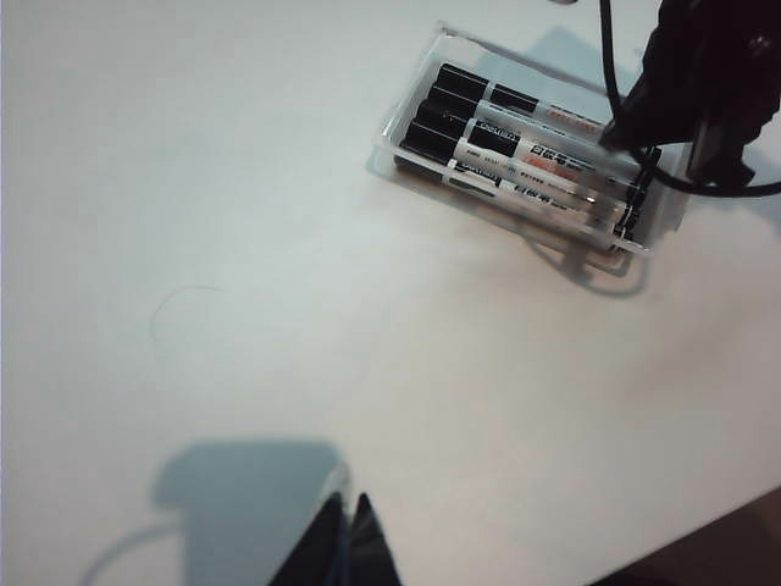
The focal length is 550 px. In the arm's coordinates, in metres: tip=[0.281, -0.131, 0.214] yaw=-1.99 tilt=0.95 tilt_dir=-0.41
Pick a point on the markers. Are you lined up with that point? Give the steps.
Markers: at (513, 147)
Spot straight below the gripper: (376, 543)
Gap right in the picture ≈ 0.072 m
Gap up in the picture ≈ 0.215 m
Picture right, in the arm's axes = (cos(yaw), sin(yaw)) = (cos(-1.99), sin(-1.99)) = (-0.407, -0.913)
Picture up, in the arm's axes = (-sin(yaw), cos(yaw)) = (0.913, -0.407)
Move = gap right × picture right + gap up × picture up = 0.072 × (-0.407, -0.913) + 0.215 × (0.913, -0.407) = (0.167, -0.153) m
New position = tip + move = (0.281, -0.131) + (0.167, -0.153) = (0.448, -0.284) m
Distance to move = √(0.167² + (-0.153)²) = 0.226 m
Lined up (within 0.02 m)? 0.226 ≥ 0.02, so no
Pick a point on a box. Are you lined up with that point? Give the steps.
Box: at (415, 92)
Spot straight below the gripper: (376, 543)
Gap right in the picture ≈ 0.013 m
Gap up in the picture ≈ 0.251 m
Picture right, in the arm's axes = (cos(yaw), sin(yaw)) = (cos(-1.99), sin(-1.99)) = (-0.407, -0.913)
Picture up, in the arm's axes = (-sin(yaw), cos(yaw)) = (0.913, -0.407)
Move = gap right × picture right + gap up × picture up = 0.013 × (-0.407, -0.913) + 0.251 × (0.913, -0.407) = (0.224, -0.114) m
New position = tip + move = (0.281, -0.131) + (0.224, -0.114) = (0.505, -0.245) m
Distance to move = √(0.224² + (-0.114)²) = 0.251 m
Lined up (within 0.02 m)? 0.251 ≥ 0.02, so no
